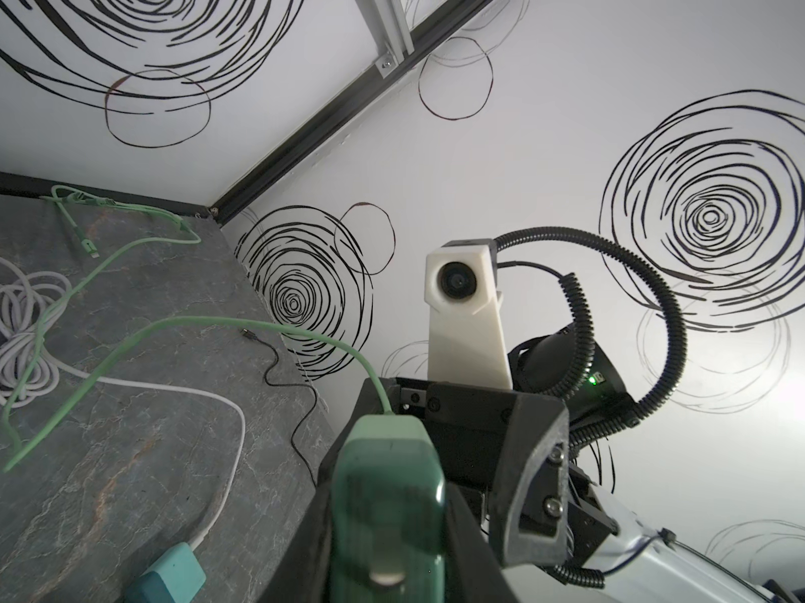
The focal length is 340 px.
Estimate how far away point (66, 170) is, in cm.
40.0
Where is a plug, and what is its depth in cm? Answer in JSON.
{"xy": [172, 581], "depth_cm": 27.9}
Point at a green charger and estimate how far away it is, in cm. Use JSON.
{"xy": [390, 480], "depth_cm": 7.8}
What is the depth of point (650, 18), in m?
0.48
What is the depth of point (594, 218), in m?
0.53
